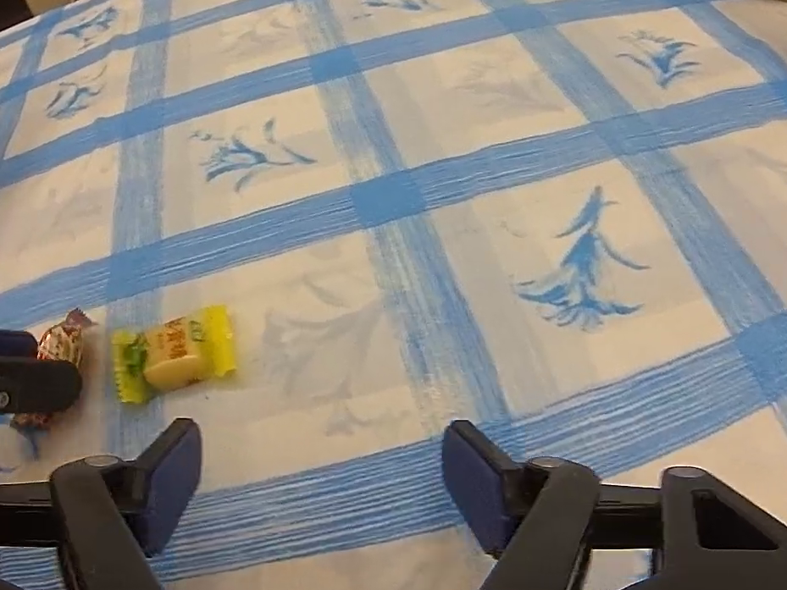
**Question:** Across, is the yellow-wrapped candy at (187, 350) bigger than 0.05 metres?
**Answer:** nope

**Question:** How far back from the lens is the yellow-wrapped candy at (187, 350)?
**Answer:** 217 millimetres

